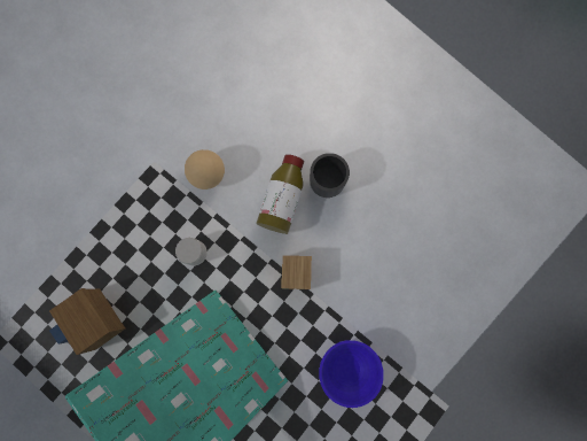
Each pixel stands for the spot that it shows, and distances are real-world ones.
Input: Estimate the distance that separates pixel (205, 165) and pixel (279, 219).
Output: 0.125 metres
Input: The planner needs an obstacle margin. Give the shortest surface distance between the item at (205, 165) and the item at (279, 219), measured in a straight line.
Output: 0.066 metres
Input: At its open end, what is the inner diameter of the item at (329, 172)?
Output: 0.046 metres
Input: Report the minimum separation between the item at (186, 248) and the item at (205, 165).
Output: 0.071 metres
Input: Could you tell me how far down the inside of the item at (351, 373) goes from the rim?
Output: 0.037 metres
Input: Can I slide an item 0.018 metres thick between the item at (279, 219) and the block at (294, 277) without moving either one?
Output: yes
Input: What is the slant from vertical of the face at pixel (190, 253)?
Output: 90°
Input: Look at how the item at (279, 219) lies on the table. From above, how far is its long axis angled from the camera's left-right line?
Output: 73°
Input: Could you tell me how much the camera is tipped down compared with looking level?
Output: 80°
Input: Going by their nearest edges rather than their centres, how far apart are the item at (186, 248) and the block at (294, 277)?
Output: 0.111 metres
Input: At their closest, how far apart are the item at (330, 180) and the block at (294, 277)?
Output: 0.091 metres
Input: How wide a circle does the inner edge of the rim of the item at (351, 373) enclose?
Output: 0.077 metres
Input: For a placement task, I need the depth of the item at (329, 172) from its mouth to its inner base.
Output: 0.042 metres
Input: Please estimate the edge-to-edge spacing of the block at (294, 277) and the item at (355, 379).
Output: 0.078 metres
